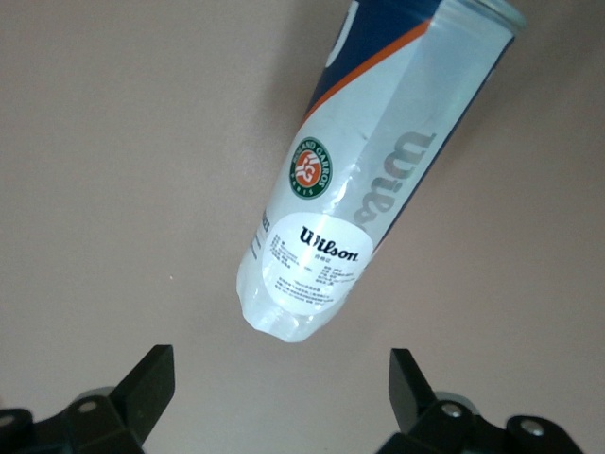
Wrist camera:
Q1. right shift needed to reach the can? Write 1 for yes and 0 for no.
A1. 1

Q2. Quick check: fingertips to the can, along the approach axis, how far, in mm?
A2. ~18 millimetres

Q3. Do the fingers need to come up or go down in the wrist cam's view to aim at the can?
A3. up

